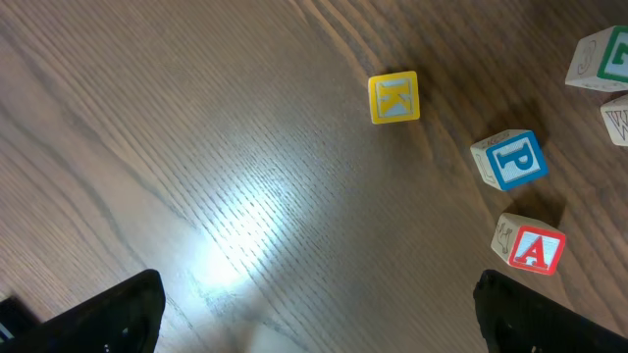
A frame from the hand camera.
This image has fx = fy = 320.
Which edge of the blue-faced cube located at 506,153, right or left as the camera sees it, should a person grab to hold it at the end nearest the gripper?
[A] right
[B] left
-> [B]
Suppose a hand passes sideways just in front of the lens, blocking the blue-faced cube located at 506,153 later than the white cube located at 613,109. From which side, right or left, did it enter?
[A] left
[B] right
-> [B]
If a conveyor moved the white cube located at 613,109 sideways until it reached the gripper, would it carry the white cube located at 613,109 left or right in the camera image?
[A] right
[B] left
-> [B]
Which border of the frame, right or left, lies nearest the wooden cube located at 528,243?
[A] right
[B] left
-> [A]
